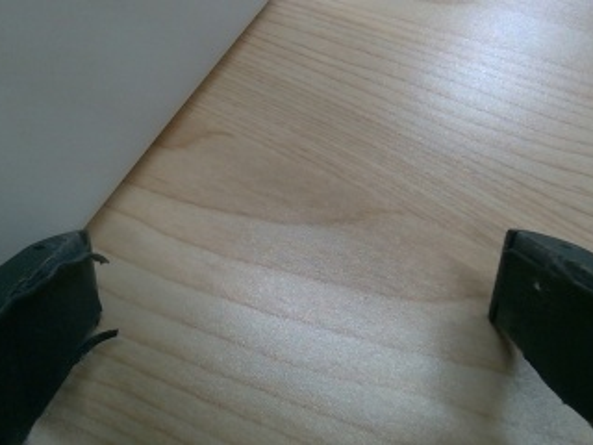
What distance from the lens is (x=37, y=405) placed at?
6.5cm

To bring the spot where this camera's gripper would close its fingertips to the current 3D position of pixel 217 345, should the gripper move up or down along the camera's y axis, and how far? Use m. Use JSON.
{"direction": "down", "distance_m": 0.026}

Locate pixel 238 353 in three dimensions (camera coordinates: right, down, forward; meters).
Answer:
(-0.016, 0.034, 0.105)

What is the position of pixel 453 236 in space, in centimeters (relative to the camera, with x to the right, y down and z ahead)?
(4.5, 0.4, 12.1)

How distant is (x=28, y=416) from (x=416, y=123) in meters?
0.13

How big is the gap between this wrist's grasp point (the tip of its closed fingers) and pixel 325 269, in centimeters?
1.2

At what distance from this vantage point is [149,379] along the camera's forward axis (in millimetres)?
101

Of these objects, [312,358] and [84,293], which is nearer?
[84,293]

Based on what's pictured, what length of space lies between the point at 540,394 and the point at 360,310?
48 mm

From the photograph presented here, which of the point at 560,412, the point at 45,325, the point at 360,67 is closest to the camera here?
the point at 45,325

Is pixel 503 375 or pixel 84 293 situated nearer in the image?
pixel 84 293

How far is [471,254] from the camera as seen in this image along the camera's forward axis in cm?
12.0

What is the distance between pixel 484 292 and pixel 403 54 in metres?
0.09

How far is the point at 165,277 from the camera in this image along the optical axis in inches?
4.39

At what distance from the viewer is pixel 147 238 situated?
0.12m

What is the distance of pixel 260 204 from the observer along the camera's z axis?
12.2cm

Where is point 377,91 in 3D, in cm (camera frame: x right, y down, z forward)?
(2.7, -4.5, 14.1)

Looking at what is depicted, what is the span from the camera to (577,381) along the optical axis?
73mm

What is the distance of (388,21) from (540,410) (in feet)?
0.44

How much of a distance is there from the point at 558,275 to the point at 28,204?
129mm

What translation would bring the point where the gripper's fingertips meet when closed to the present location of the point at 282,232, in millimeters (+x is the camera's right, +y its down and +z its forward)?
(-3, -3, 6)

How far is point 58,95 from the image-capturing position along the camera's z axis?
0.12 m

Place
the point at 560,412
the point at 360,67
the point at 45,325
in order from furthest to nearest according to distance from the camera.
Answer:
1. the point at 360,67
2. the point at 560,412
3. the point at 45,325

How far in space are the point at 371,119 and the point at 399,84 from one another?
1.8cm

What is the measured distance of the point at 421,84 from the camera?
143 millimetres

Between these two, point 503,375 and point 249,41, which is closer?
point 503,375

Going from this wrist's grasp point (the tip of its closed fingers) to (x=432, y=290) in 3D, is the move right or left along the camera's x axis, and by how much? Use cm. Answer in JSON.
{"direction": "right", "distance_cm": 3.9}
